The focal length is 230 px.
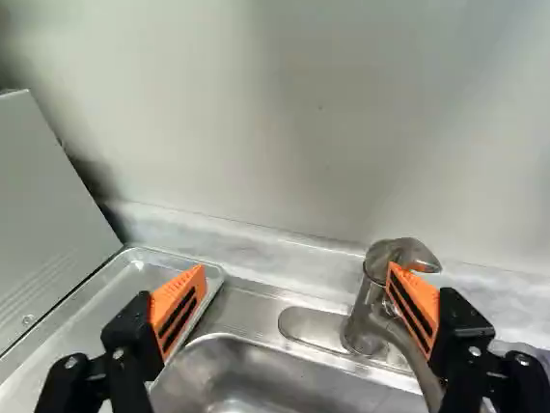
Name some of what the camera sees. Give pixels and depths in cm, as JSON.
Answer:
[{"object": "tap", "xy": [365, 316], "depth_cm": 26.1}]

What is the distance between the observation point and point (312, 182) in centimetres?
33.2

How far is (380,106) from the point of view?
0.817ft

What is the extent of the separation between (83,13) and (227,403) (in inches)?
25.14

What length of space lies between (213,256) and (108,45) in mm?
352

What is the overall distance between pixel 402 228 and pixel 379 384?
21.8cm

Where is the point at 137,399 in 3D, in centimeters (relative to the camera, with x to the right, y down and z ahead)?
(-5.1, 7.2, 8.6)

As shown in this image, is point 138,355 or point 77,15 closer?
point 138,355

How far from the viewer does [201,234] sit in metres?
0.447

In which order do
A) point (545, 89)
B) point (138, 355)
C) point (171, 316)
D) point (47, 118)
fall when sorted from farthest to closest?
point (47, 118) > point (545, 89) > point (171, 316) > point (138, 355)

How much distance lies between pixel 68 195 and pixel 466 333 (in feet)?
1.683

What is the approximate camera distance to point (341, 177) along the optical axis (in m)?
0.312

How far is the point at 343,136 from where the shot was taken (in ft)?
0.921

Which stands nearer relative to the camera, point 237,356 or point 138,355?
point 138,355

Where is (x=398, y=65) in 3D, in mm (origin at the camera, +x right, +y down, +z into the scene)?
(123, -140, 224)

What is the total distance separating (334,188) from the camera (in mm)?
325

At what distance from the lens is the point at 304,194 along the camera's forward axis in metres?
0.348

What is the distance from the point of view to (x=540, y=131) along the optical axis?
207mm
